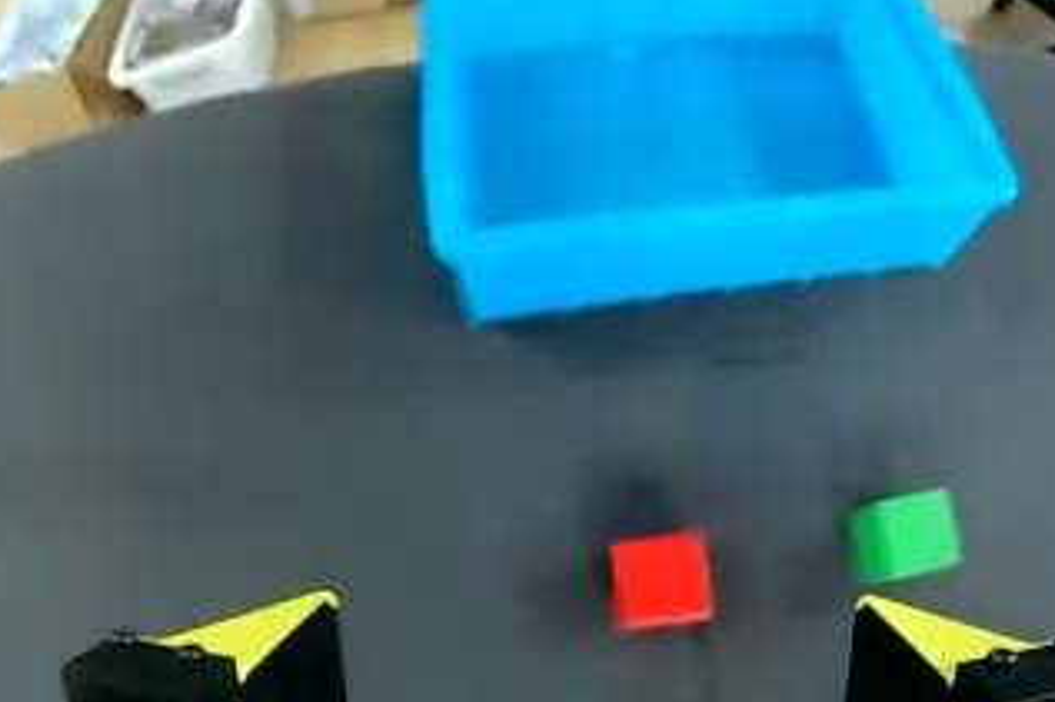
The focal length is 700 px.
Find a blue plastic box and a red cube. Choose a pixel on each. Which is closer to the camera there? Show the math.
Blue plastic box: pixel (667, 114), depth ≈ 33.3 cm
Red cube: pixel (657, 573), depth ≈ 22.9 cm
Depths: 22.9 < 33.3
Closer: red cube
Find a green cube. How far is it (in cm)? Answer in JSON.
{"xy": [903, 533], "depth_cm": 23.4}
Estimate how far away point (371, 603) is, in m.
0.250
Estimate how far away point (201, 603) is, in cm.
24.3
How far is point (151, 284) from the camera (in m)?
0.298
